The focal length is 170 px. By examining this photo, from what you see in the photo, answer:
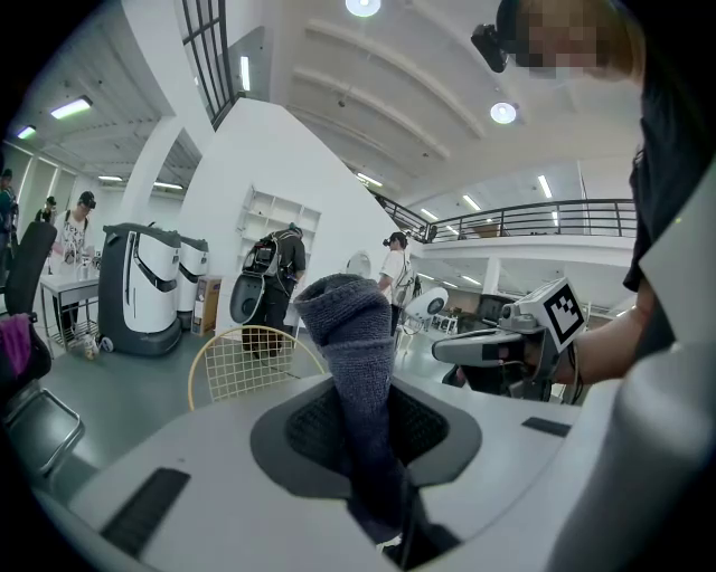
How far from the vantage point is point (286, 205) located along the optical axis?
7.249 ft

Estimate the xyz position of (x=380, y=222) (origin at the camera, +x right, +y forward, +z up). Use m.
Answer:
(0.369, 2.925, 1.197)

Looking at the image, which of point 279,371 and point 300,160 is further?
point 300,160

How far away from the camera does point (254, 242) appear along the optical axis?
2.090 metres

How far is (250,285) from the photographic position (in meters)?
1.397

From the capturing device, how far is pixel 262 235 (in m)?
2.120

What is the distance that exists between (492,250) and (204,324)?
534.5 cm

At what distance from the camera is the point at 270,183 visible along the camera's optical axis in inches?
81.78

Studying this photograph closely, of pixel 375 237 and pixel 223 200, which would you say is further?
pixel 375 237

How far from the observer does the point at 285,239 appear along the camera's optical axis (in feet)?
5.262

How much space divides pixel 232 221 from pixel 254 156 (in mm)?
1086

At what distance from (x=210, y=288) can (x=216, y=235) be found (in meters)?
0.886

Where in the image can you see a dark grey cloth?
(355,368)

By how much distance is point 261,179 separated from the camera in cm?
202.2

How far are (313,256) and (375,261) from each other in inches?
42.04

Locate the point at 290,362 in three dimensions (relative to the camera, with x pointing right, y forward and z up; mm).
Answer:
(-766, 1688, -806)

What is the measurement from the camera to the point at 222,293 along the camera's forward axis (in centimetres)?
164.4

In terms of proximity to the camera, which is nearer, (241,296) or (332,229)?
(241,296)
